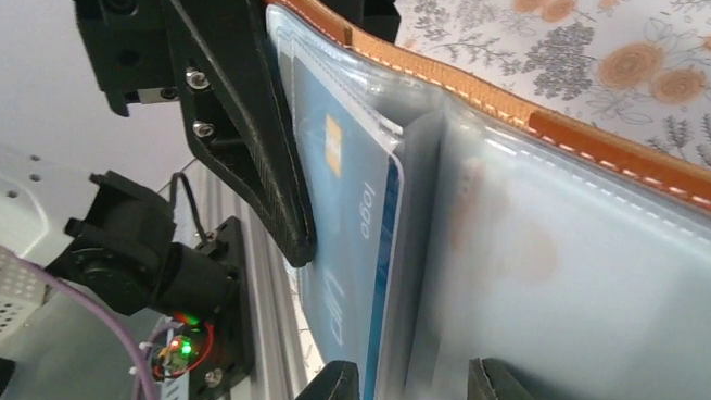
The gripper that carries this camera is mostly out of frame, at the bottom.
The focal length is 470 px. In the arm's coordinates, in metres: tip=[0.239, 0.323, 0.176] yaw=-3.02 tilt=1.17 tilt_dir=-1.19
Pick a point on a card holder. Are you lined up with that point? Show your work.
Card holder: at (659, 287)
Where the gripper would land if lowered straight down: (442, 396)
Error right in the picture ≈ 0.048 m
Error up in the picture ≈ 0.000 m
Picture right, in the arm's axes = (cos(yaw), sin(yaw)) = (cos(-3.02), sin(-3.02)) = (-0.993, -0.121)
Picture up, in the arm's axes = (-sin(yaw), cos(yaw)) = (0.121, -0.993)
Move = error right × picture right + error up × picture up = 0.048 × (-0.993, -0.121) + 0.000 × (0.121, -0.993) = (-0.048, -0.006) m
Goal = tip + move = (0.239, 0.323) + (-0.048, -0.006) = (0.191, 0.317) m
Distance to move = √((-0.048)² + (-0.006)²) = 0.048 m
Lined up (within 0.02 m)? 0.048 ≥ 0.02, so no
